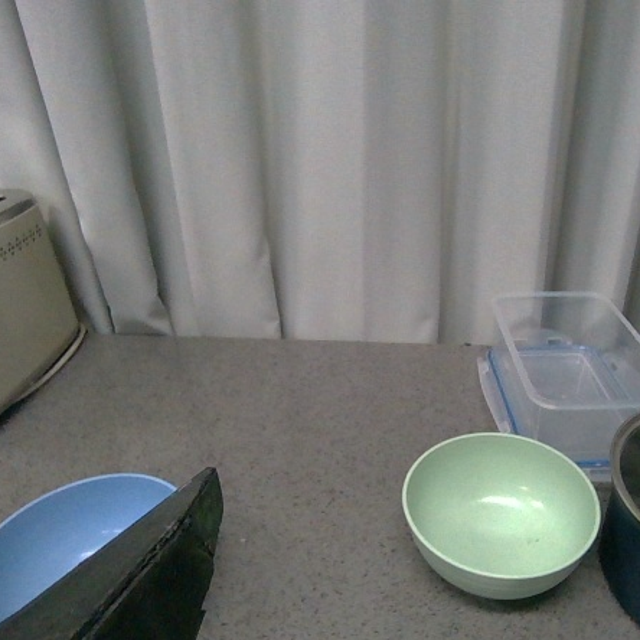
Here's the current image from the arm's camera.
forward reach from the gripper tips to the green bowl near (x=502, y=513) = 24.2 cm
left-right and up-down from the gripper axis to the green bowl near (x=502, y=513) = 6.8 cm to the right, 25.6 cm down
